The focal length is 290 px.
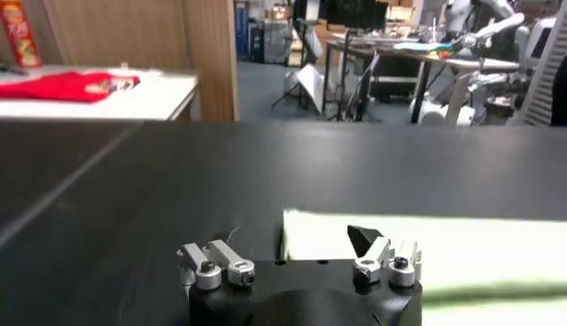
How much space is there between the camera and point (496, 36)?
225.1 cm

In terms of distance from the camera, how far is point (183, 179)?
0.37 m

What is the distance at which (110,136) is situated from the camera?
48.0 centimetres

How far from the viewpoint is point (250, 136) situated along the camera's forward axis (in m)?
0.50

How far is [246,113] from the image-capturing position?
3165 mm

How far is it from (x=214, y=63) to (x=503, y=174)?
0.91 meters

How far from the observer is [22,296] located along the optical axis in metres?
0.21

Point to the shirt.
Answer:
[424, 256]

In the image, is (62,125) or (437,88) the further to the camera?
(437,88)

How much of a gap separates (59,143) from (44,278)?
0.994ft

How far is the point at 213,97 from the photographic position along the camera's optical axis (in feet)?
3.62

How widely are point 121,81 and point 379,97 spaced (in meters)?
3.61

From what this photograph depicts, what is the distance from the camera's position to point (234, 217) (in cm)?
30.7

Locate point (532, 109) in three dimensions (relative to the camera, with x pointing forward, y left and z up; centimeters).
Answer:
(132.3, -114.0, 25.0)

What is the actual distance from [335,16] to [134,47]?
1.40m

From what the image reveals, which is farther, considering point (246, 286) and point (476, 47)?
point (476, 47)

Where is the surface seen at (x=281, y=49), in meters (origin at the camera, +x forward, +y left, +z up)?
(5.856, 0.054, 2.309)

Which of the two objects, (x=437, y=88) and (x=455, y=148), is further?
(x=437, y=88)
